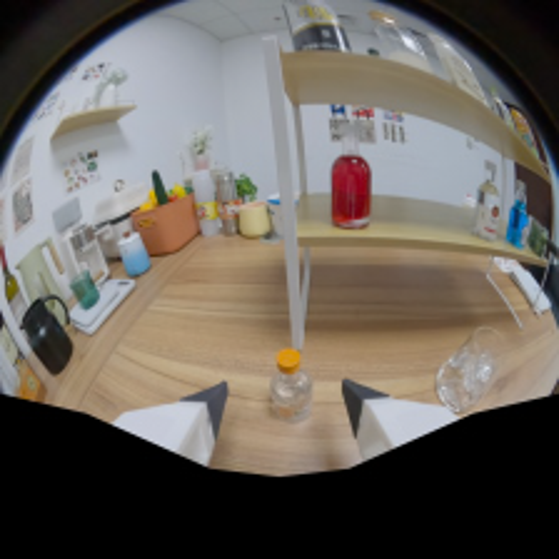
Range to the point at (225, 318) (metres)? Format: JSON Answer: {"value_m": 0.345}
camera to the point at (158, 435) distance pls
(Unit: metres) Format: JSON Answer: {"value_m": 0.057}
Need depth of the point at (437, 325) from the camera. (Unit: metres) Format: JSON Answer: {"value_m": 0.274}
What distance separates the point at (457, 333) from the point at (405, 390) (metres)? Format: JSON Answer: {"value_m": 0.151}
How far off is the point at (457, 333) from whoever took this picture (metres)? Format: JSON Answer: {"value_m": 0.250}
